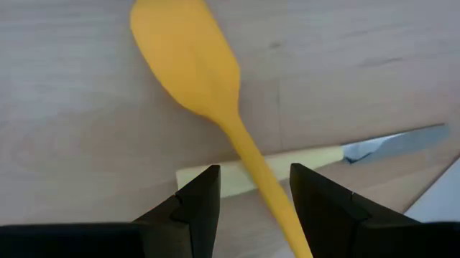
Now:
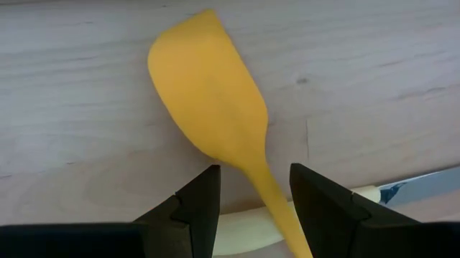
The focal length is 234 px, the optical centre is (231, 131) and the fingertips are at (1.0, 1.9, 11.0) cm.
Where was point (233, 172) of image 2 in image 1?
[209, 125]
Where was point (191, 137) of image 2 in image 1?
[174, 94]
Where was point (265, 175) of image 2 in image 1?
[240, 130]
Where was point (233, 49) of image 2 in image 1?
[210, 17]
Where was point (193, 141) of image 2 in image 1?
[176, 97]
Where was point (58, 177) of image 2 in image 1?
[50, 126]
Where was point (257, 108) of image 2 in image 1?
[231, 70]
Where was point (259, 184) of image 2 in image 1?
[233, 138]
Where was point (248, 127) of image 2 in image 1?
[223, 87]
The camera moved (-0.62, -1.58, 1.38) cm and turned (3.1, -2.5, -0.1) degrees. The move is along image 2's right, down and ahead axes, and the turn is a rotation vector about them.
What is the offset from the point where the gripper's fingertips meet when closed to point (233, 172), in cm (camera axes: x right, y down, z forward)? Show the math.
In image 1: (209, 125)
Lens distortion: small
With the camera's turn undone = (209, 125) rotated by (-3.1, 2.5, 0.1) degrees = (219, 138)
Parallax in y = 138 − 172 = -34 px
Pixels from centre = 138 − 131 = 7 px
Depth = (focal length × move down − pixels from centre × move ahead) / parallax = (234 × (-1.58) − 7 × 1.38) / (-34) = (-369.72 − 9.66) / (-34) = -379.38 / (-34) = 11.2 cm
Right of the camera = (x − centre x) × depth / focal length = (233 − 231) × 11.2 / 234 = 0.1 cm
Down from the camera = (y − centre y) × depth / focal length = (172 − 131) × 11.2 / 234 = 2.0 cm
Offset = (right, down, depth) − fingertips = (0.1, 2.0, 11.2) − (1.0, 1.9, 11.0) = (-0.9, 0.1, 0.2) cm
Would the fingertips close on that exact spot? yes
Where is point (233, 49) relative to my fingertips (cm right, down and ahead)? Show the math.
In image 1: (210, 17)
Lens distortion: small, but there's too little parallax to triangulate reliably
Estimated depth ≈ 9.9 cm
Right of the camera = (x − centre x) × depth / focal length = (233 − 231) × 9.9 / 234 = 0.1 cm
Down from the camera = (y − centre y) × depth / focal length = (49 − 131) × 9.9 / 234 = -3.5 cm
Offset = (right, down, depth) − fingertips = (0.1, -3.5, 9.9) − (1.0, 1.9, 11.0) = (-0.9, -5.4, -1.1) cm
Would the fingertips close on that exact spot? no
